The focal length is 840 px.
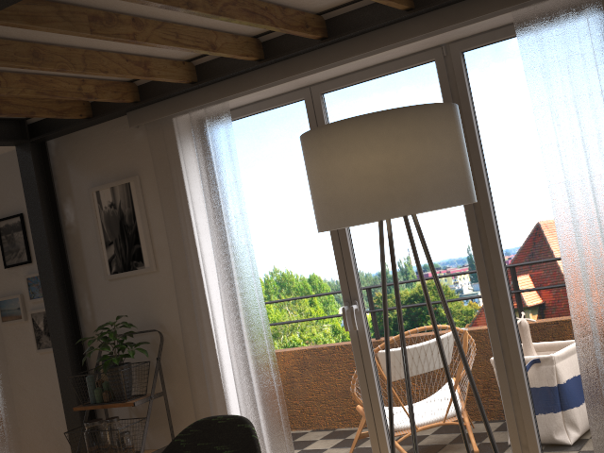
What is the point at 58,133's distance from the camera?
5.14 meters

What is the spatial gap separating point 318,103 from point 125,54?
1051mm

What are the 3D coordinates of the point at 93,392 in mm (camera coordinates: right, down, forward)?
(-1204, 959, 4905)

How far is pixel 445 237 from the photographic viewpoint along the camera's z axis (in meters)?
4.23

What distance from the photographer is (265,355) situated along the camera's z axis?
459 centimetres

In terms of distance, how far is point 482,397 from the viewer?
4.20 m

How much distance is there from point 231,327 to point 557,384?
174 cm

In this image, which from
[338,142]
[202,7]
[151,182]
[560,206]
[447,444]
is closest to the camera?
[338,142]

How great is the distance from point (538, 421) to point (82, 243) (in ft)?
9.65

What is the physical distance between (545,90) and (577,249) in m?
0.72

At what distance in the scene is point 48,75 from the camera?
425 cm

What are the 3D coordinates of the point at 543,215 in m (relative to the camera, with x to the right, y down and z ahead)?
(1.15, -0.05, 3.95)

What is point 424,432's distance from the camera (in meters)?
4.39

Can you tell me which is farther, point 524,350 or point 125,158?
point 125,158

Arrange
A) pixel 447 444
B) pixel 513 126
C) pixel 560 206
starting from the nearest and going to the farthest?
pixel 560 206
pixel 513 126
pixel 447 444

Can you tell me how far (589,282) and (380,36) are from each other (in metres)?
1.49

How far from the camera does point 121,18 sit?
3.46 metres

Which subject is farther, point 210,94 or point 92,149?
point 92,149

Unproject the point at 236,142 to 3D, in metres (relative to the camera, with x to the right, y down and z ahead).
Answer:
(-0.38, -0.49, 4.88)

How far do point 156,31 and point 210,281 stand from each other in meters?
1.57

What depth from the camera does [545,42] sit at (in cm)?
359

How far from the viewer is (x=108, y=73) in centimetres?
399

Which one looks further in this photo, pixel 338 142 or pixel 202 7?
pixel 202 7
